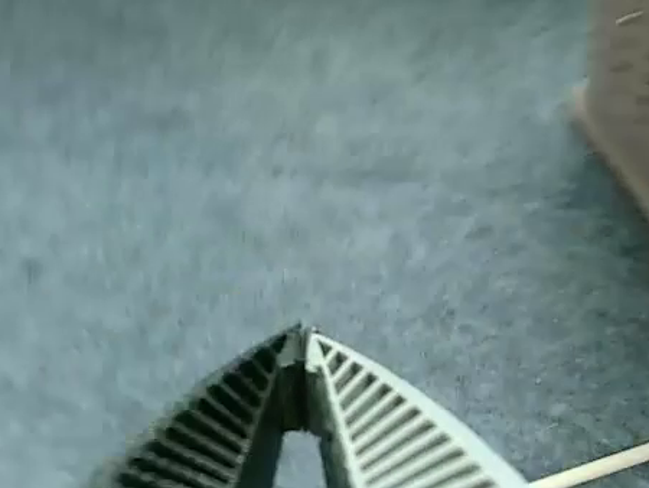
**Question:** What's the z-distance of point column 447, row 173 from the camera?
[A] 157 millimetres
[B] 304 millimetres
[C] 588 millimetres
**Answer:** B

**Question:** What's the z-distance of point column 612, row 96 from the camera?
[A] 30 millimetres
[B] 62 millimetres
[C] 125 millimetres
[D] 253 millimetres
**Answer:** D

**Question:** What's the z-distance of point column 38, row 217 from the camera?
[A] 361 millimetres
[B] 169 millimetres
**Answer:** A

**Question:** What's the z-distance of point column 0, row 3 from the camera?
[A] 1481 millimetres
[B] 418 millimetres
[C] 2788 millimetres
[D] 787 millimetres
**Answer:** B

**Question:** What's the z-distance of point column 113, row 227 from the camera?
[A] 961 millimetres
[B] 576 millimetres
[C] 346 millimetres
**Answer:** C

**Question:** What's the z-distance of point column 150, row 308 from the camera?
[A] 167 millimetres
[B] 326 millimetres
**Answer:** B

